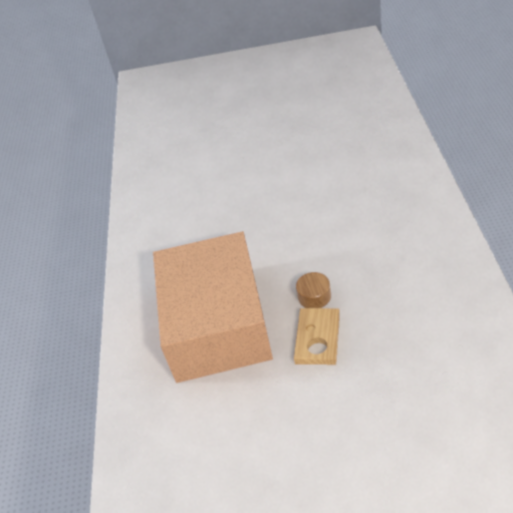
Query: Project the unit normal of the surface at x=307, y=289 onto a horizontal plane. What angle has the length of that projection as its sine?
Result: 0°.
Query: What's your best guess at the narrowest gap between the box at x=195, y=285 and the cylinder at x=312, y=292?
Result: 4.8 cm.
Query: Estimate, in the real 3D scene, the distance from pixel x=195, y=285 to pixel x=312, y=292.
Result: 14.7 cm.
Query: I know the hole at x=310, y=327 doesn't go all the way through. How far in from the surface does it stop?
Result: 0.4 cm.
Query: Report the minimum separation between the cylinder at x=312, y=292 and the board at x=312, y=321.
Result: 0.7 cm.
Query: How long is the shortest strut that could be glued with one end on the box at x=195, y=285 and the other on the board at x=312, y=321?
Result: 2.7 cm.
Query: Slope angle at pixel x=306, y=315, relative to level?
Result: 0°.
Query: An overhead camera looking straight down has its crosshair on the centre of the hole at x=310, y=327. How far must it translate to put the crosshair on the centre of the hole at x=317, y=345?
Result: 2.9 cm.
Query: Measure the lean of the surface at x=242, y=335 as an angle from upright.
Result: 0°.
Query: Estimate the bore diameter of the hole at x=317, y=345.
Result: 2.5 cm.
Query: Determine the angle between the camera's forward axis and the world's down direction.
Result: 45°.
